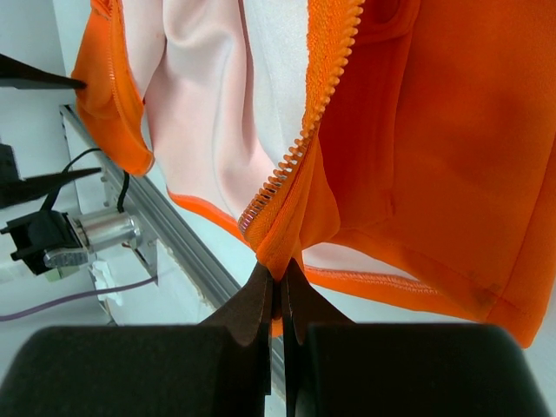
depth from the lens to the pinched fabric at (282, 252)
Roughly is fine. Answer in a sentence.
The camera is separated from the pinched fabric at (282, 252) by 0.12 m.
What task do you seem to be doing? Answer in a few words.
Handling an orange zip-up garment
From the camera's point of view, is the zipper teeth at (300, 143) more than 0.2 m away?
No
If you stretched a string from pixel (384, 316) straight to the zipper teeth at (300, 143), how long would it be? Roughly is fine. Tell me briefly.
Pixel (384, 316) and the zipper teeth at (300, 143) are 0.18 m apart.
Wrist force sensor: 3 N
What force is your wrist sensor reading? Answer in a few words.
It reads 3 N
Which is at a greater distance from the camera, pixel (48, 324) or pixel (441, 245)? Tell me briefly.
For pixel (48, 324) versus pixel (441, 245), the deeper object is pixel (48, 324).
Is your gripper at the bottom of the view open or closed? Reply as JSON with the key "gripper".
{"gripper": "closed"}
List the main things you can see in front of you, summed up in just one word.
Clothing
